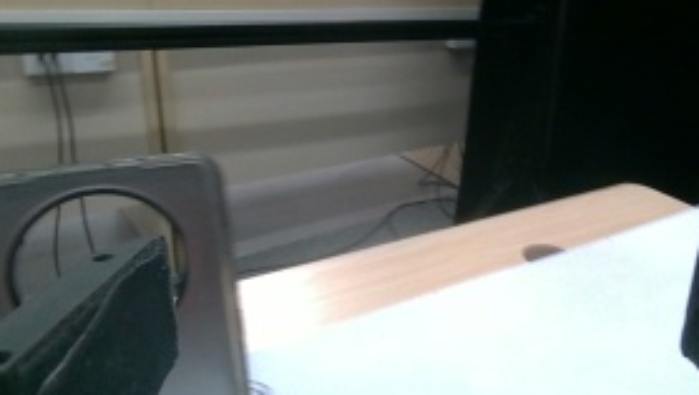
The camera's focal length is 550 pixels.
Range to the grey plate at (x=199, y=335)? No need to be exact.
0.2 metres from the camera.
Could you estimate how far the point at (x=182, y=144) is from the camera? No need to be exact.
The depth is 1.4 metres.
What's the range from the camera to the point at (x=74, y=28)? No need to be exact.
It's roughly 0.9 metres from the lens.
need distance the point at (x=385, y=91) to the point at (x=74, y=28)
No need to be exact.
About 1.1 metres, straight-line.
